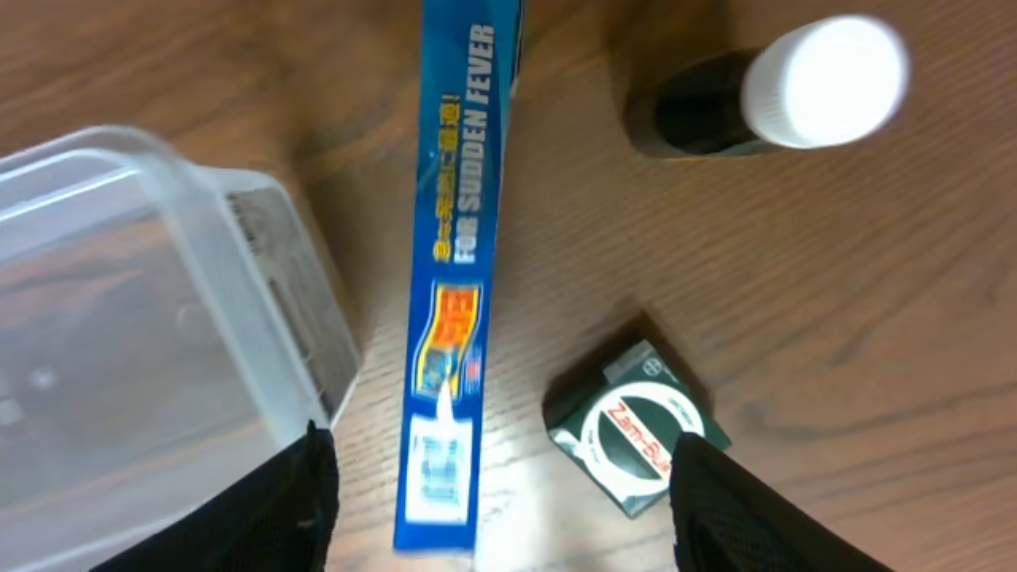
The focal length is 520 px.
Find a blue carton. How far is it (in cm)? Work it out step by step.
Position in the image: (458, 272)
Edge pixels: (410, 274), (491, 278)
Size in the image = sqrt((491 - 410)^2 + (278 - 274)^2) = 81 px
Physical size: about 2.3 cm
Distance = focal length * physical size / size in the image = 520 * 2.3 / 81 = 14.8 cm
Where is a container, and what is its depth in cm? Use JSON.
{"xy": [143, 302], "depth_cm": 24.6}
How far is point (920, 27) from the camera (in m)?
0.221
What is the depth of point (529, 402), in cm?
25.9
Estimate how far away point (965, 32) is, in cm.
22.2
